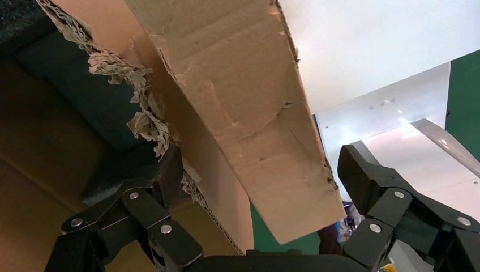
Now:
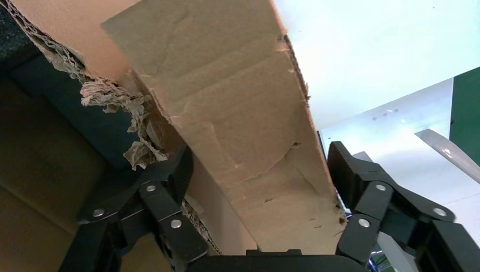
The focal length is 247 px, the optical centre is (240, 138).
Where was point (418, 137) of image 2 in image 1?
[414, 127]
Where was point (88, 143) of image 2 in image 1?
[90, 127]
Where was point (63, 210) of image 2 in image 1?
[67, 190]
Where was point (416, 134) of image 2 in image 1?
[412, 123]
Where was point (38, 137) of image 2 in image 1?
[43, 119]
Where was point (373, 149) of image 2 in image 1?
[369, 137]
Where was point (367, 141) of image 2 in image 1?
[364, 130]
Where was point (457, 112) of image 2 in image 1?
[454, 103]
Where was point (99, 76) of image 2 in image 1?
[104, 48]
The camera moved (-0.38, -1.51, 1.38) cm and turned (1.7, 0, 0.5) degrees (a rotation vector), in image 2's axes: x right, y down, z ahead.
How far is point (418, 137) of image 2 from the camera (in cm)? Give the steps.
Same point in image 1: (414, 127)
Lens distortion: small
With the camera's turn undone = (414, 127) rotated by (-1.7, 0, -0.5) degrees = (414, 133)
Parallax in x = 414 - 418 = -4 px, too small to triangulate
Depth by eye ≈ 82.6 cm
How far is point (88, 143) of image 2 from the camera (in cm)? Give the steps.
Same point in image 1: (90, 127)
Lens distortion: small
With the camera's turn undone = (90, 127) rotated by (-1.7, 0, -0.5) degrees = (90, 136)
Parallax in y = 136 - 143 = -7 px, too small to triangulate
Depth by eye ≈ 46.0 cm
